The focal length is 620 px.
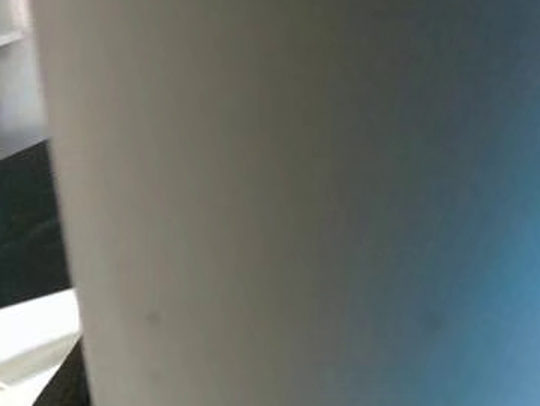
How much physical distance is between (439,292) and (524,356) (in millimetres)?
11

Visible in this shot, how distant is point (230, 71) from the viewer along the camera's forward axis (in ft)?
0.155

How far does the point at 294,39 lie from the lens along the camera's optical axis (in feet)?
0.149

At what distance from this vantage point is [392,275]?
52 mm

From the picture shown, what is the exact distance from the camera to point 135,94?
0.050 m

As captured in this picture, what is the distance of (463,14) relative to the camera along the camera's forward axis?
45mm

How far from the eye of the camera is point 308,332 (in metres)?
0.054

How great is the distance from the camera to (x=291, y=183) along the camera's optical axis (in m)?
0.049

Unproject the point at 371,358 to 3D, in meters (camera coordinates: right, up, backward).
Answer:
(0.009, -0.014, -0.055)

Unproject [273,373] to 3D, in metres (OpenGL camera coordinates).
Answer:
(0.000, -0.015, -0.056)

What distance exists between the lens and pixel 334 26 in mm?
45

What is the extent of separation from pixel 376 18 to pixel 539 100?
0.014 metres

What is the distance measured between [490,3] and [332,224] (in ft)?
0.065

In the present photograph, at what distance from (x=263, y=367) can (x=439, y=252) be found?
1.9cm

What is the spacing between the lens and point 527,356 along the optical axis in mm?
57

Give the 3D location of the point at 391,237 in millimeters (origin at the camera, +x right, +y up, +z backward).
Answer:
(10, -3, -50)

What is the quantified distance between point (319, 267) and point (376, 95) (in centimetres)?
1.5
